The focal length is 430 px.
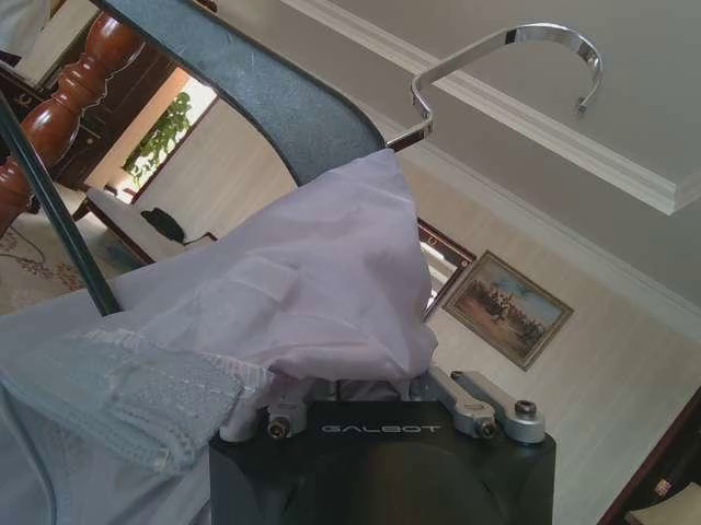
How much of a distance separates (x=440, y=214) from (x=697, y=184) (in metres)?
1.837

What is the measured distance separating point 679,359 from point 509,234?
1.515 m

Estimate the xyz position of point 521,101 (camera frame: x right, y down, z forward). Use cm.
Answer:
(110.0, -103.1, 265.7)

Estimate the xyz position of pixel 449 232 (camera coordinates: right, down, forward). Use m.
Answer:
(0.897, -0.290, 3.700)

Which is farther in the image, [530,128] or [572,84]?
[530,128]

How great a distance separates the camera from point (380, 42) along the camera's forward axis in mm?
3036

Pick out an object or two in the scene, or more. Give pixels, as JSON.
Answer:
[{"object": "hanger", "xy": [274, 98]}, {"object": "shirt", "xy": [296, 283]}]

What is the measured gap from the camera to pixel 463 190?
3.745 meters

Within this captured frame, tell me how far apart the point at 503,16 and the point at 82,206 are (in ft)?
11.451

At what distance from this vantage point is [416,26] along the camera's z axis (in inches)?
107.59

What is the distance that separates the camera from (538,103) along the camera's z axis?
2566 millimetres

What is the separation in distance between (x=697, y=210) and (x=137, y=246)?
3.733m

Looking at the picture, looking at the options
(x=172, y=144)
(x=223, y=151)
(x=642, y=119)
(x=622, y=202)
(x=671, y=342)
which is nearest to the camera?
(x=642, y=119)

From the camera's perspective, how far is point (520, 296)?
3.451 meters

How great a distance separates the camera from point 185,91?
207.61 inches

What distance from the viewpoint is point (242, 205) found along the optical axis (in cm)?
419.4

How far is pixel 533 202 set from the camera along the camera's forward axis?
345.8 cm

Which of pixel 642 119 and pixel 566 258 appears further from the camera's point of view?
pixel 566 258
